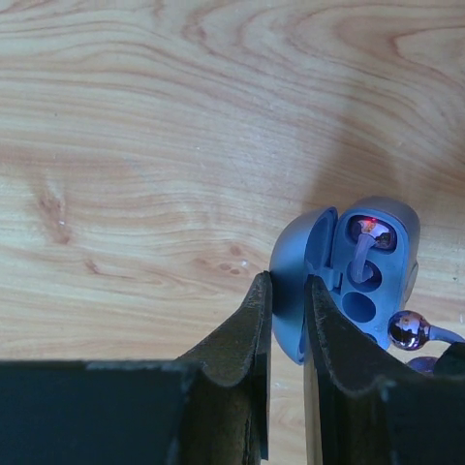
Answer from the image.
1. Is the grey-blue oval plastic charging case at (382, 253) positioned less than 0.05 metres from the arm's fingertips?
yes
